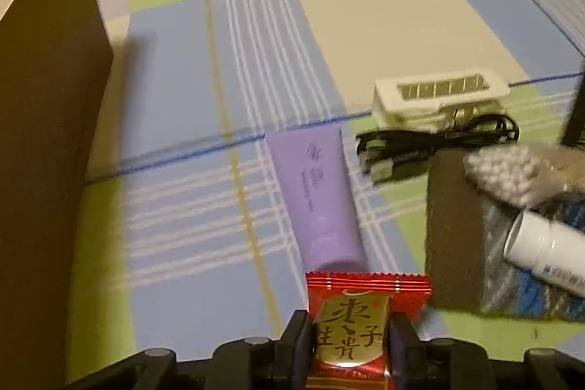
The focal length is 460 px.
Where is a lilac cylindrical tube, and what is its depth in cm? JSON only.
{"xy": [308, 157], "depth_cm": 25.3}
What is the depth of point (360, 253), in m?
0.202
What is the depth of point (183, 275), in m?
0.217
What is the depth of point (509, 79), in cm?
31.4
